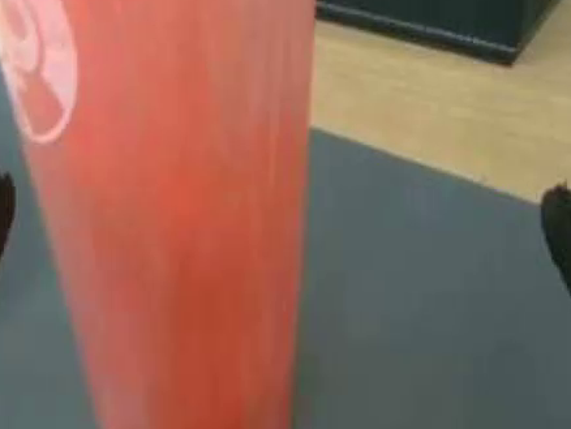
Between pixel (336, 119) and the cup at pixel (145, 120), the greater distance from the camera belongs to pixel (336, 119).
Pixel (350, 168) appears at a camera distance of 317 millimeters.
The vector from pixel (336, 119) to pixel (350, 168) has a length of 44 millimeters.
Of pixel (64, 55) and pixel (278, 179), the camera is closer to pixel (64, 55).
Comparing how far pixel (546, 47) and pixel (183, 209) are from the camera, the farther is pixel (546, 47).
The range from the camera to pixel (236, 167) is 125 millimeters.
